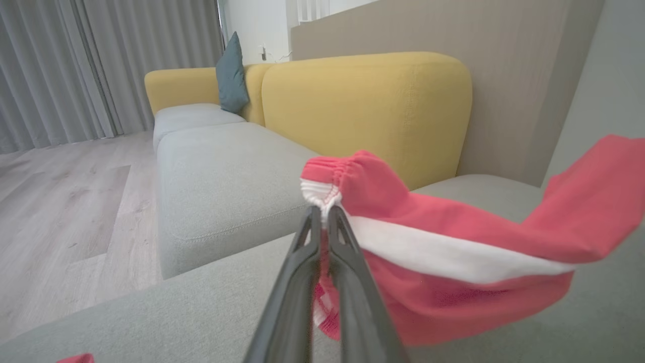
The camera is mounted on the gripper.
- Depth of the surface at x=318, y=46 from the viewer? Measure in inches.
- 55in
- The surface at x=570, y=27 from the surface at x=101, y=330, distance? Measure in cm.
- 107cm
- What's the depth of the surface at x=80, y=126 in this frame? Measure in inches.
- 103in
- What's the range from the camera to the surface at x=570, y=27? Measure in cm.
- 55cm
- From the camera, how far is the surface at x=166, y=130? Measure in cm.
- 139cm
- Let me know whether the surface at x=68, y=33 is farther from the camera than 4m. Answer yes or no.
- no
